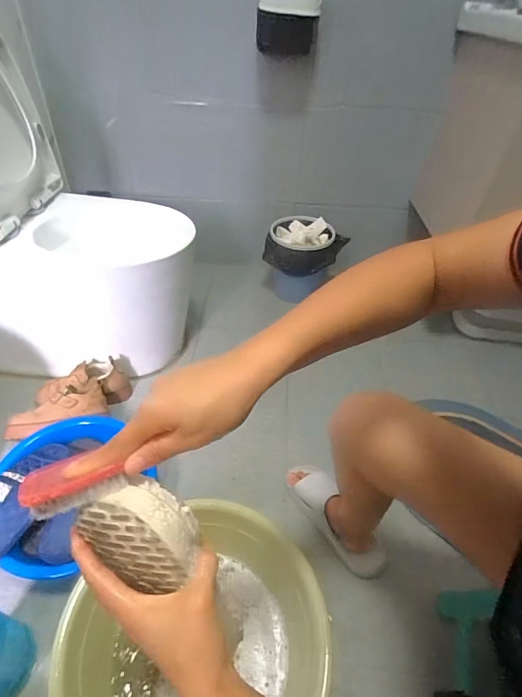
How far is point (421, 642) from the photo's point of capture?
2.230ft

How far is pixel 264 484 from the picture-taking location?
873mm

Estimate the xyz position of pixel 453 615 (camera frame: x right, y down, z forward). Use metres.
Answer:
(0.342, 0.477, 0.672)

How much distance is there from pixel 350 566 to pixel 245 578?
216 millimetres

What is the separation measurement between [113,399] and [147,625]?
81.3 cm

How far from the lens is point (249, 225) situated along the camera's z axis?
4.541 feet

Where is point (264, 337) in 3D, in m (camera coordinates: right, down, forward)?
(0.002, -0.008, 0.310)

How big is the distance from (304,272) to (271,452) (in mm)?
628

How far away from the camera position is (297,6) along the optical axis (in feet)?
3.078

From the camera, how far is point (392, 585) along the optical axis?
74.3cm

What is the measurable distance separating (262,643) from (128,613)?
48.7 centimetres

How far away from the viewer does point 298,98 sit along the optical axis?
1.153 metres

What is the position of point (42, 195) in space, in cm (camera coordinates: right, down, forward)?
(-57.0, -39.6, 98.6)

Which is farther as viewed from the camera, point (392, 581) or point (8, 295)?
point (8, 295)

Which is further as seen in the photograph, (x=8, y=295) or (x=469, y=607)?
(x=8, y=295)

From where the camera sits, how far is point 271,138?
135.6 cm

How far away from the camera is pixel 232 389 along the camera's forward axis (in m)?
0.286

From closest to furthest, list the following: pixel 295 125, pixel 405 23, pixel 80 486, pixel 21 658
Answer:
pixel 80 486 < pixel 21 658 < pixel 405 23 < pixel 295 125

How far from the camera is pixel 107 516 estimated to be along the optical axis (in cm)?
27.9

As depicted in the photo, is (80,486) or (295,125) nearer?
(80,486)

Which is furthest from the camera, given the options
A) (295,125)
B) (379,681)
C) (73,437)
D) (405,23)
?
(295,125)

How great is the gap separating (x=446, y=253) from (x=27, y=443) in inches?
34.10

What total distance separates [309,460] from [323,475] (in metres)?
0.062
